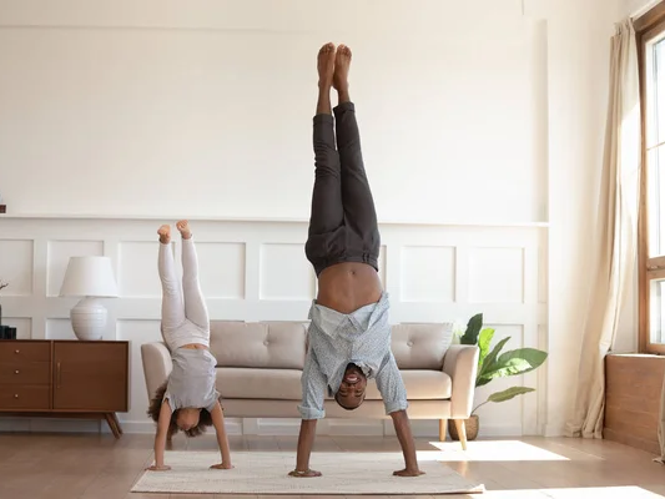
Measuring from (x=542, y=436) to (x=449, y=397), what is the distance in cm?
142

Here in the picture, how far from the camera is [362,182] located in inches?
181

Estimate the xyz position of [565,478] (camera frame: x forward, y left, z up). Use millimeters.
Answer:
(5063, -1184, -1162)

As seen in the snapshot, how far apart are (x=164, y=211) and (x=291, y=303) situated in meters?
1.16

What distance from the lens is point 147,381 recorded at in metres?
6.18

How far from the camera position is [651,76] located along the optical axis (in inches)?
282

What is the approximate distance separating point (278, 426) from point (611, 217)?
2825 millimetres

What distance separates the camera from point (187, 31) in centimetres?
749

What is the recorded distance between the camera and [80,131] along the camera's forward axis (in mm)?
7416

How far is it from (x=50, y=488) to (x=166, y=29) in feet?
13.3

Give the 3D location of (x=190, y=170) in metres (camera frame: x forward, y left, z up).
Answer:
(7.44, 1.06, 0.59)

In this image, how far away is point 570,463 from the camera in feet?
18.7

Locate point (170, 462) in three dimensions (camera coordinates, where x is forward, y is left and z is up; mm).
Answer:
(5376, 871, -1142)

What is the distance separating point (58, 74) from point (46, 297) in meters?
1.66

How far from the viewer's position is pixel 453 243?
746cm

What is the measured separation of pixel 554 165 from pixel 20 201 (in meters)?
3.97

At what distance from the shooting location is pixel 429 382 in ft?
20.5

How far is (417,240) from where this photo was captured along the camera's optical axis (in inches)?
293
